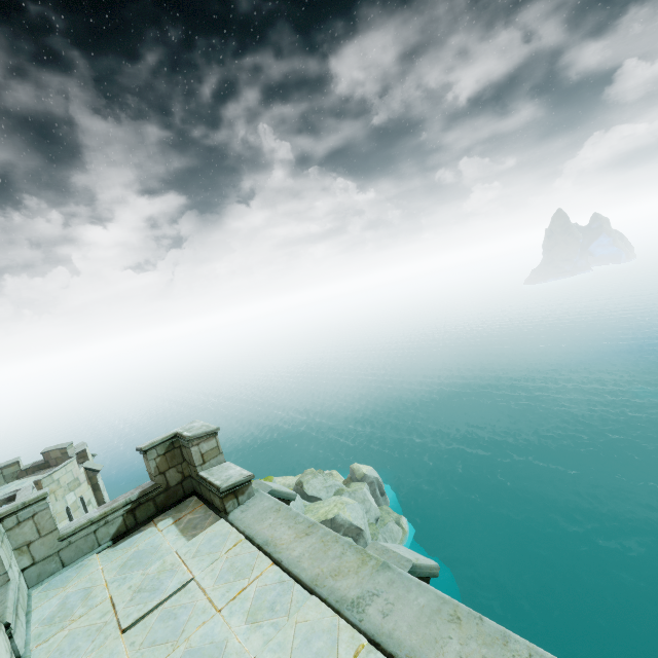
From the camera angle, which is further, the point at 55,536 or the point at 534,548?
the point at 534,548

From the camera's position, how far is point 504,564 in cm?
3600

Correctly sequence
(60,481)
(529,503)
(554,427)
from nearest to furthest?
1. (60,481)
2. (529,503)
3. (554,427)

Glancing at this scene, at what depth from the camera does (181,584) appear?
15.0ft

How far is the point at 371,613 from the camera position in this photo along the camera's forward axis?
3.49 metres

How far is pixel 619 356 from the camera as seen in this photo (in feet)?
255

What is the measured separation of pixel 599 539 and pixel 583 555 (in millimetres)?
3674

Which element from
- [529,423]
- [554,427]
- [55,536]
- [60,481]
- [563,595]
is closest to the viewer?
[55,536]

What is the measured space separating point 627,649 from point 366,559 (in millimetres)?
46086

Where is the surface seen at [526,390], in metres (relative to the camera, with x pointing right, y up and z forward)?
(45.46, -14.05, 75.56)

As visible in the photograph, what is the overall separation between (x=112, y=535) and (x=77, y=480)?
67.9ft

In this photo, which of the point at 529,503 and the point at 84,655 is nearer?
the point at 84,655

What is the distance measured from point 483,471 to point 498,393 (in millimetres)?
36915

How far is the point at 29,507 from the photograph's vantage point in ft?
17.5

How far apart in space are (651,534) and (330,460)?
145 feet

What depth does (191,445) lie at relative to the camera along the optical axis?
6.53 metres

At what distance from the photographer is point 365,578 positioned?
3914mm

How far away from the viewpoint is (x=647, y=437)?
4666 cm

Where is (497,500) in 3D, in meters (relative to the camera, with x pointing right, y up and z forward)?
(21.27, -21.66, 41.62)

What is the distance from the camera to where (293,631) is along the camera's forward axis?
3.54 metres

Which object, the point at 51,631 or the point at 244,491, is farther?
the point at 244,491

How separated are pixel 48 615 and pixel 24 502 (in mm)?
1709

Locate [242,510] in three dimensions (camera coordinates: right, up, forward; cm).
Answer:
(-155, -324, 588)
